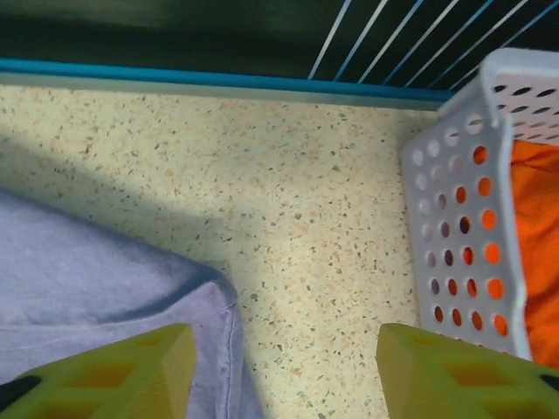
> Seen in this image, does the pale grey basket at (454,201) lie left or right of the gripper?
right
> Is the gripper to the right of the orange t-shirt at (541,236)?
no
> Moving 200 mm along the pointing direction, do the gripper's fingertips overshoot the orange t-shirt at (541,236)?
yes
